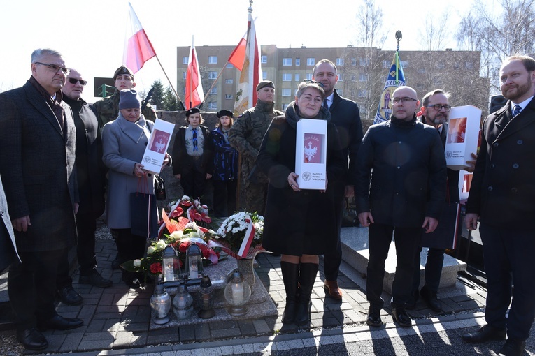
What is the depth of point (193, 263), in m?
3.62
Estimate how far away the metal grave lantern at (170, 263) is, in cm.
353.7
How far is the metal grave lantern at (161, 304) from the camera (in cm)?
319.5
